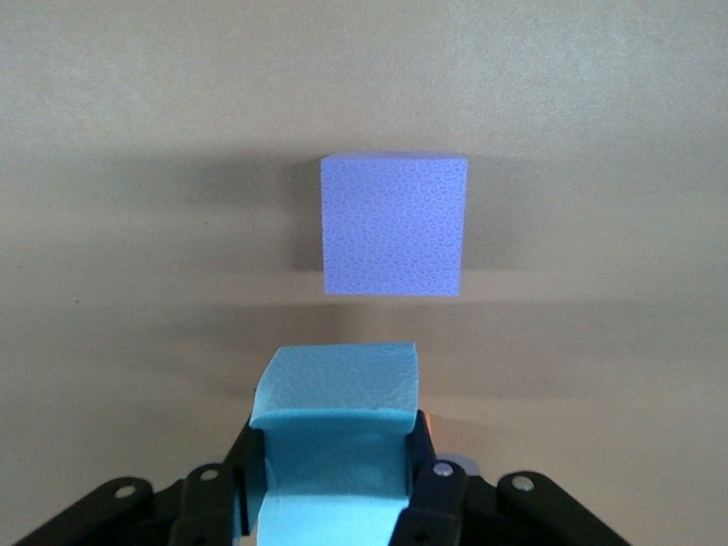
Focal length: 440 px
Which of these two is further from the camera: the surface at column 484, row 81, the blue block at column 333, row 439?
the surface at column 484, row 81
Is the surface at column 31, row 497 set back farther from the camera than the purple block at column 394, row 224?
yes
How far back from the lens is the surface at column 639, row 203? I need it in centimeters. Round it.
23 centimeters
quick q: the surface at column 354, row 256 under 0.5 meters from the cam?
yes
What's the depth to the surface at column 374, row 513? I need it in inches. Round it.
6 inches
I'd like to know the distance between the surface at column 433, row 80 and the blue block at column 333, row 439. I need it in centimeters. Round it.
18 centimeters
